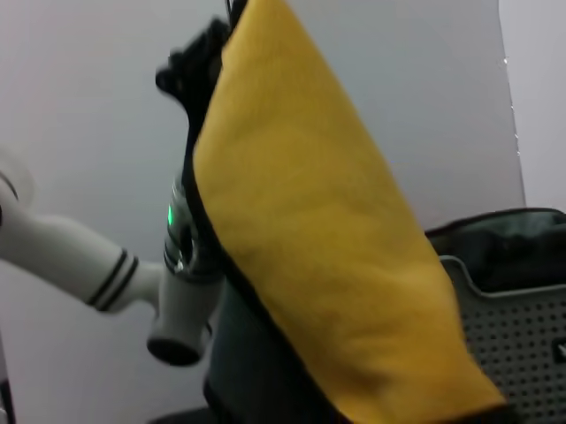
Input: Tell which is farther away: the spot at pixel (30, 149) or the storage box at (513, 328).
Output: Between the storage box at (513, 328) and the spot at pixel (30, 149), the one that lies farther from the camera is the spot at pixel (30, 149).
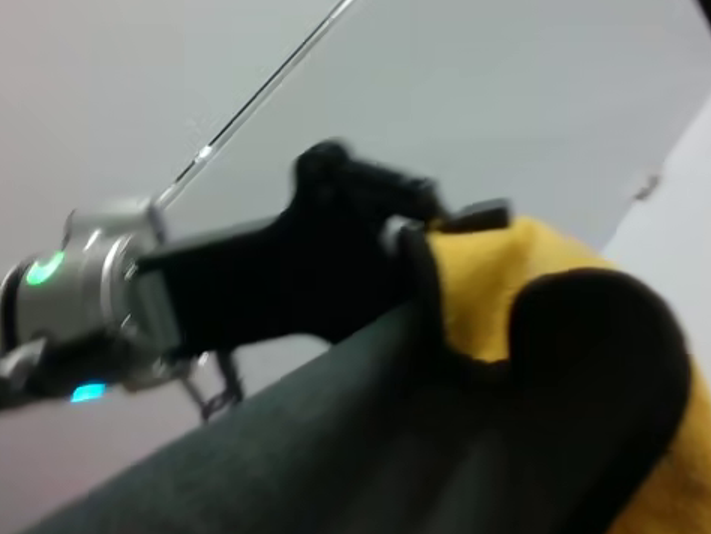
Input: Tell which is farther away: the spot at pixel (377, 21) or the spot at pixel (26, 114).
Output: Between the spot at pixel (26, 114) and the spot at pixel (377, 21), the one that lies farther from the camera is the spot at pixel (377, 21).
